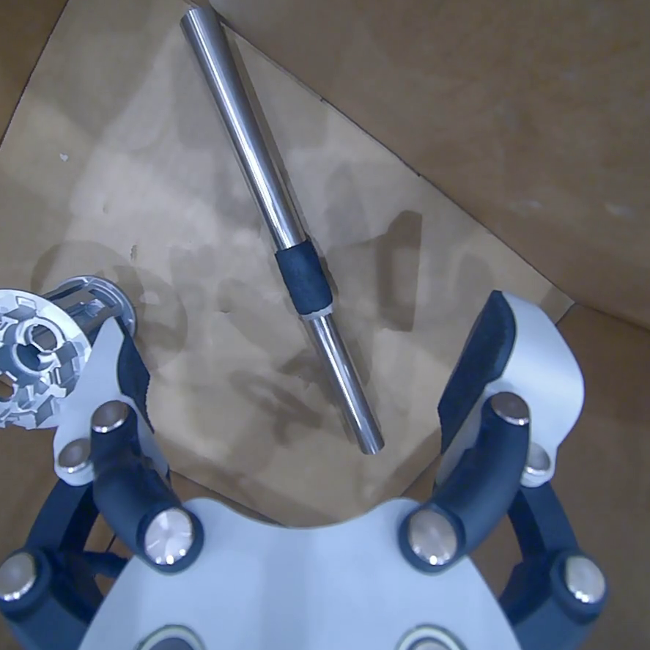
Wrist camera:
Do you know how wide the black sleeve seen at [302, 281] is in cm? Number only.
1.9
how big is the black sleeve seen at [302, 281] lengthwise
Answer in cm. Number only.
3.5
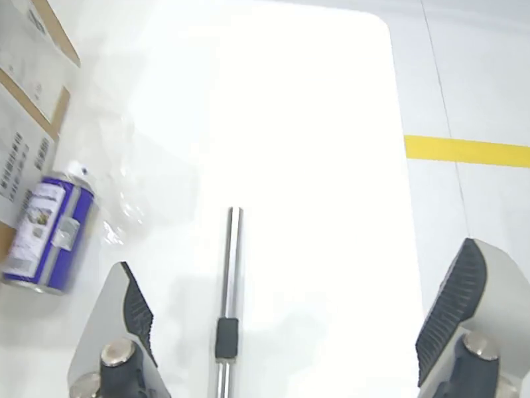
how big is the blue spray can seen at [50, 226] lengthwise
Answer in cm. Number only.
9.4
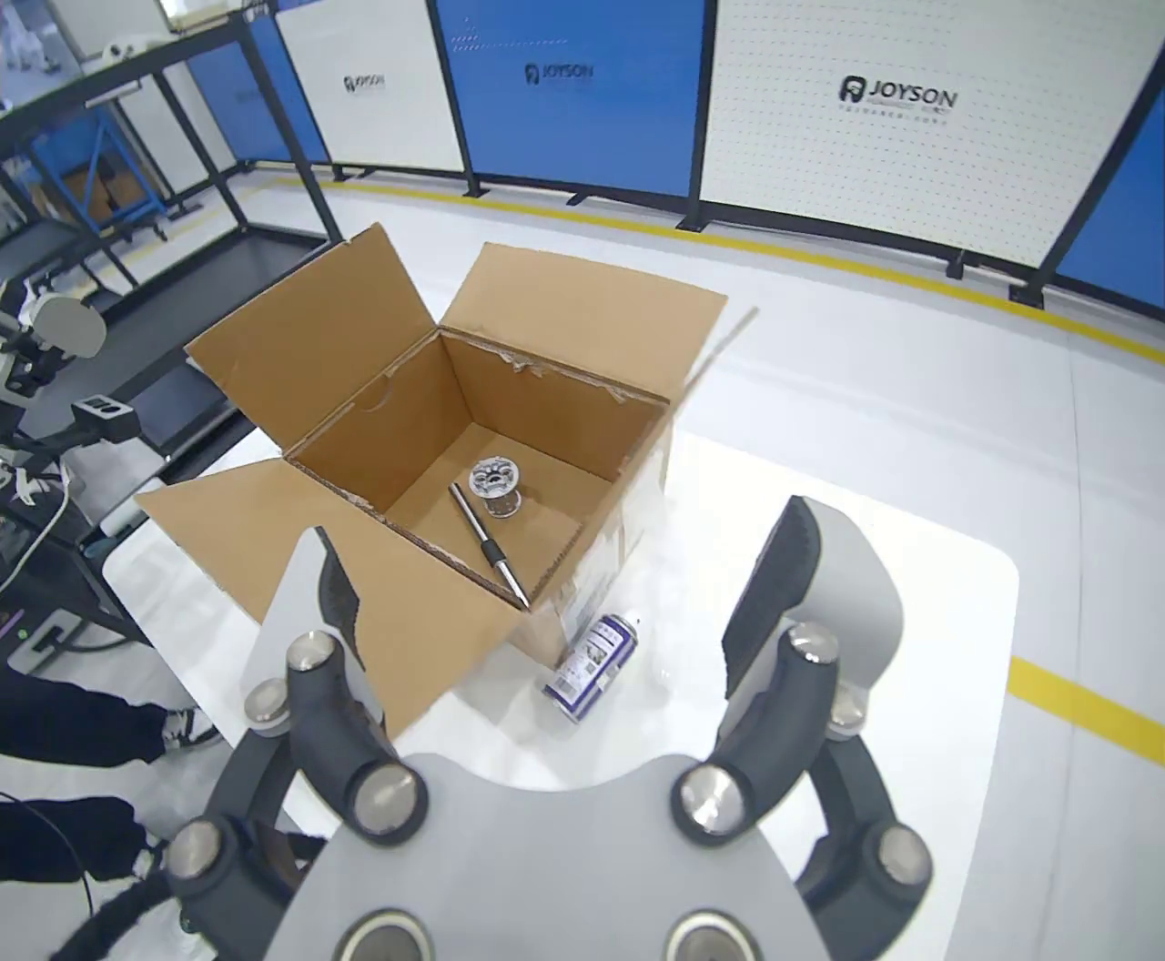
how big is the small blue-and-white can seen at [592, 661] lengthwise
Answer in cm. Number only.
9.5
